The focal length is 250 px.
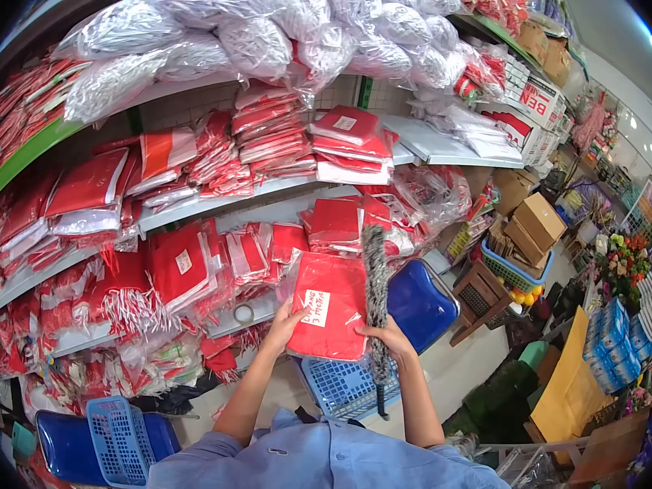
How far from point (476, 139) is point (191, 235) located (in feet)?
4.07

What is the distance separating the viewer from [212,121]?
51.4cm

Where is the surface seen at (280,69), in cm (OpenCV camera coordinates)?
(-7.5, -28.6, 33.1)

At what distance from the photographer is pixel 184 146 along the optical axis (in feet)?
1.46

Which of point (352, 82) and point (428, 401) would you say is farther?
point (352, 82)

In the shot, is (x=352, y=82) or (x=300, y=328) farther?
(x=352, y=82)

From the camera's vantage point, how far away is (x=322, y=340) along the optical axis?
47.6 cm

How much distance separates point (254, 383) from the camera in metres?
0.38

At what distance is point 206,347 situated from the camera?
1076 millimetres

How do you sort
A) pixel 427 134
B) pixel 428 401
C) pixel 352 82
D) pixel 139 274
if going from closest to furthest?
pixel 428 401, pixel 139 274, pixel 352 82, pixel 427 134

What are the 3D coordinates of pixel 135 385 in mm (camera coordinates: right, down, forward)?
(-938, 685, 813)

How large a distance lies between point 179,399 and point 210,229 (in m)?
1.02

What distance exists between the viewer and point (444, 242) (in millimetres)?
1843

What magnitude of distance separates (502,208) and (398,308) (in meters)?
1.33

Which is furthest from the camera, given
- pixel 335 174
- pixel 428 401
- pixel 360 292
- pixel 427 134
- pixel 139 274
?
pixel 427 134

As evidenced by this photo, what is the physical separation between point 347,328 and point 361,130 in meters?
0.52

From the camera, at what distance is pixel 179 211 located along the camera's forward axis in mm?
513

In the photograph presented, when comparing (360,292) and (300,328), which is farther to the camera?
(360,292)

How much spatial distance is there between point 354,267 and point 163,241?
0.72 meters

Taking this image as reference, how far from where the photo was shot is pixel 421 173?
1.31m

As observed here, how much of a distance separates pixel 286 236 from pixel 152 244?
541 millimetres

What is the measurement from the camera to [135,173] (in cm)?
43.3

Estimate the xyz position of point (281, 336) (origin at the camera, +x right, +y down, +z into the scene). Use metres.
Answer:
(-0.088, 0.179, 0.461)
